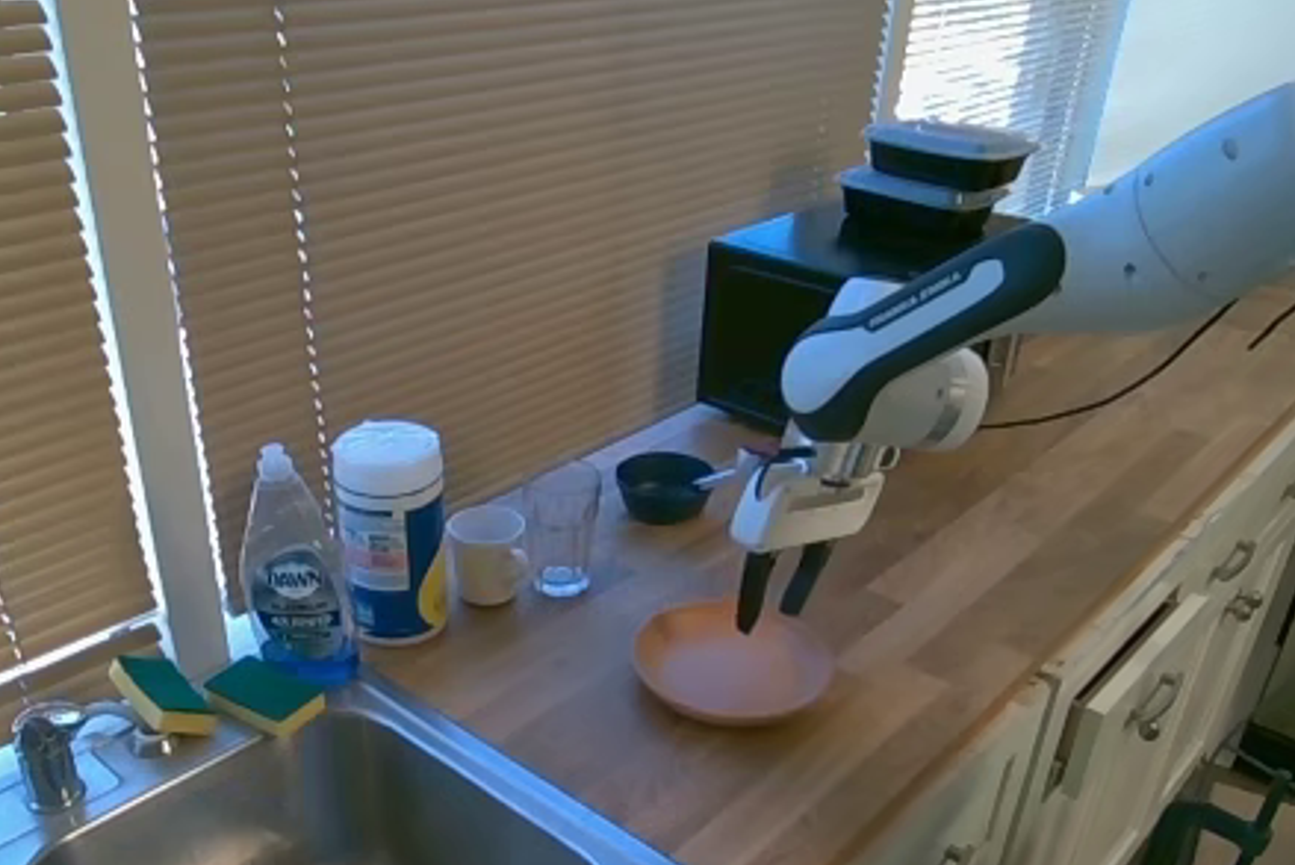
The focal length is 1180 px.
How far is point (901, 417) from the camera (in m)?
0.946
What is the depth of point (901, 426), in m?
0.954
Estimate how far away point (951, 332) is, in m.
0.841
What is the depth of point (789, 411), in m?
0.963
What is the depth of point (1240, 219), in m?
0.709
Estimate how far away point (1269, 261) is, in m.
0.724
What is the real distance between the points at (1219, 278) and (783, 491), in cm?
38.3
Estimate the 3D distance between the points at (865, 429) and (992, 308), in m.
0.154
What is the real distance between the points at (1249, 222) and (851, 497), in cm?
47.5
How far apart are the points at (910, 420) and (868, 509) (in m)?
0.239
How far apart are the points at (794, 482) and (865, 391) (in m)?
0.162
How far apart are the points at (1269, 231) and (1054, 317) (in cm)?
13.2
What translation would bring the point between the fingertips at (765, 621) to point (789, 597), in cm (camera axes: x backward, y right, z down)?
-2.4, 3.0, -2.3
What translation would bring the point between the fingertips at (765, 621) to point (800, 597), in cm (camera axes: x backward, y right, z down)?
-1.4, 3.9, -2.3
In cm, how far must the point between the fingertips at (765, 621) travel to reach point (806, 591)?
5.3
